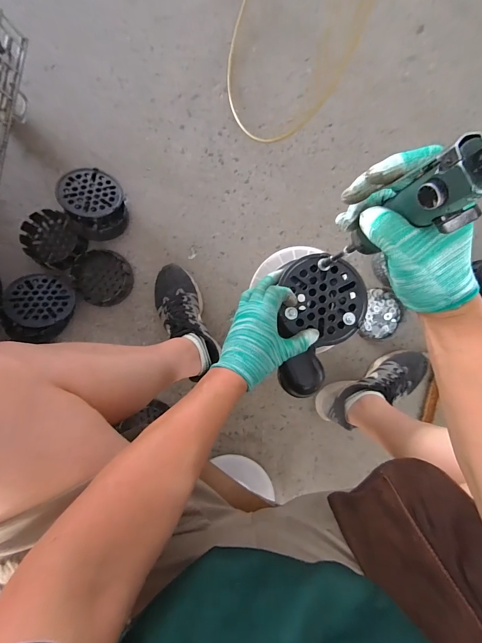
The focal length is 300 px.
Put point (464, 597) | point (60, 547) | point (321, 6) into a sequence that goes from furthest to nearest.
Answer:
point (321, 6)
point (464, 597)
point (60, 547)

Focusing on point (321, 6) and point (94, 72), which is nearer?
point (94, 72)

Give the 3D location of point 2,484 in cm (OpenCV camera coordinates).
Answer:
(-20.2, 13.8, 25.0)

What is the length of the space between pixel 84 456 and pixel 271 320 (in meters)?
0.26

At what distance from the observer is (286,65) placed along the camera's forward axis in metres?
0.74

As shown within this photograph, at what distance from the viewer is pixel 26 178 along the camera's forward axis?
26.88 inches

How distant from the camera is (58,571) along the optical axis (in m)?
0.20

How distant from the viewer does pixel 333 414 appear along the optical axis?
2.177 ft

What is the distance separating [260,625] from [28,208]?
2.770 feet

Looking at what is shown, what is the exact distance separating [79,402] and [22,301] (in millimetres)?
436

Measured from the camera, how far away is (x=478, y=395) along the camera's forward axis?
252 mm

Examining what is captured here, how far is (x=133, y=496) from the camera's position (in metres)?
0.26

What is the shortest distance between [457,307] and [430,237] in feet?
0.23

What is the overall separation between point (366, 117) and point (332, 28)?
14.32 inches

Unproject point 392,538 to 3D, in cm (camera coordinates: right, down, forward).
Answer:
(18.0, 25.8, 35.0)

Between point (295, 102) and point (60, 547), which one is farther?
point (295, 102)

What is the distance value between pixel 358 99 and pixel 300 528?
96.5 centimetres

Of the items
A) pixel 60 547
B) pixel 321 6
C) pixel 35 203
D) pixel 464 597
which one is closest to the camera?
pixel 60 547

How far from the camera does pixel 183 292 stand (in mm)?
664

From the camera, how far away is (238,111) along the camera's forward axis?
742 mm

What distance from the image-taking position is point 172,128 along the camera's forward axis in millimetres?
744

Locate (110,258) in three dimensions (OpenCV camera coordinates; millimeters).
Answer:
(-315, -151, 715)
